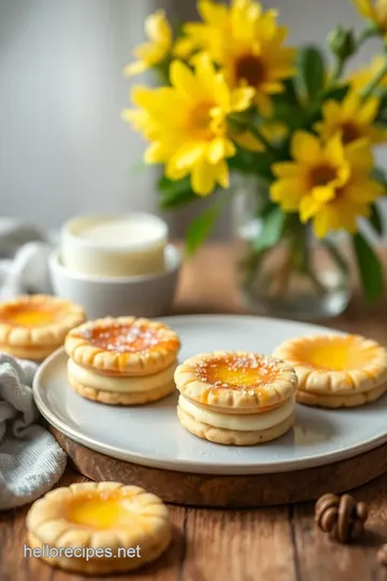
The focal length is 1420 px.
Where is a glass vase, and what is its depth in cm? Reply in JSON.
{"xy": [286, 264], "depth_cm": 101.9}
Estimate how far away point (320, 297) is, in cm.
102.8
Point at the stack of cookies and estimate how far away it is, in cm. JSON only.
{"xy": [235, 397], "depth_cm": 76.6}
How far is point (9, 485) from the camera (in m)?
0.757
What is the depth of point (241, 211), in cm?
103.8
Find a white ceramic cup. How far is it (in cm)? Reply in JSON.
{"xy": [118, 288], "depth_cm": 96.8}
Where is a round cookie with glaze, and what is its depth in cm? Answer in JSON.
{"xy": [100, 526], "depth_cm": 71.4}
